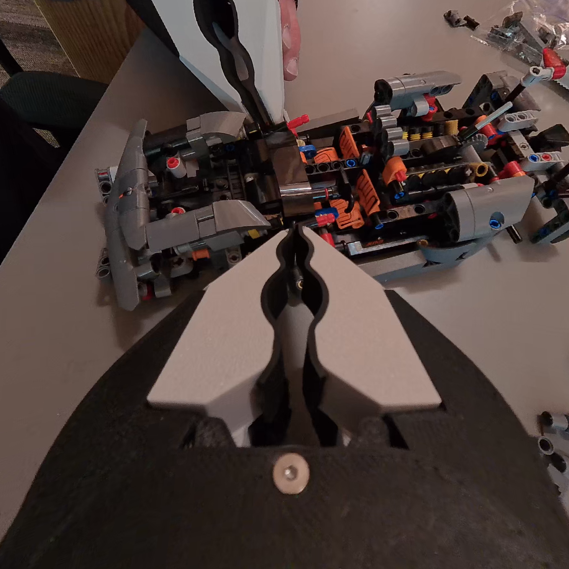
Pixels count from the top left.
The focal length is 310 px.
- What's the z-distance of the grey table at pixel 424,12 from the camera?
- 278 millimetres
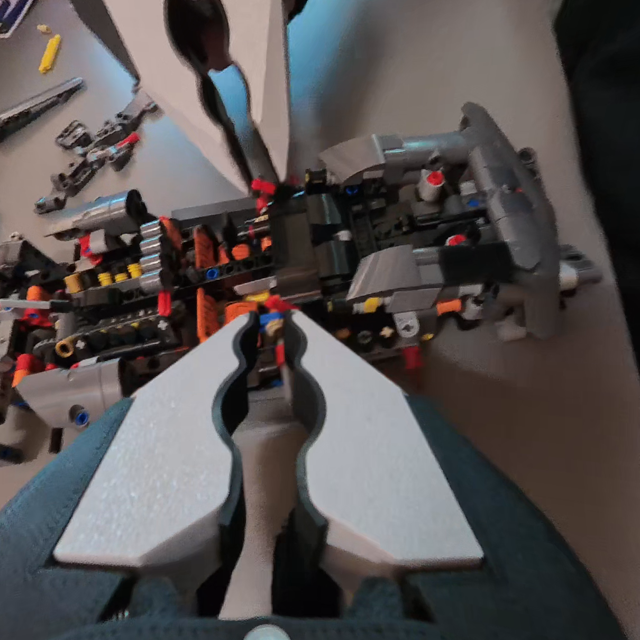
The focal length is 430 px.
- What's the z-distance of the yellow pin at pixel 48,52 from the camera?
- 353 millimetres
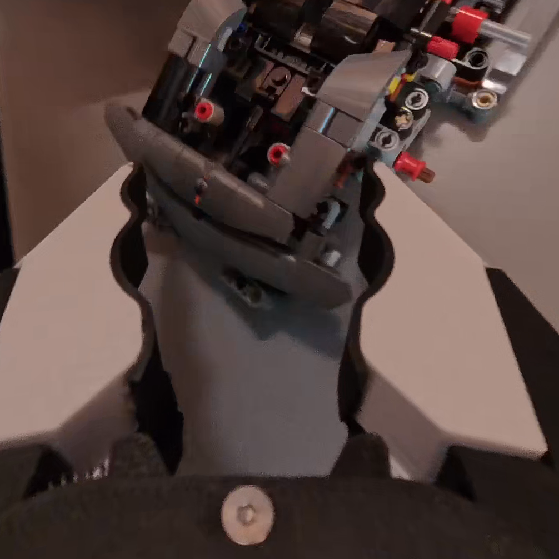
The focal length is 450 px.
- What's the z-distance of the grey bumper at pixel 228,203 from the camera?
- 133 millimetres
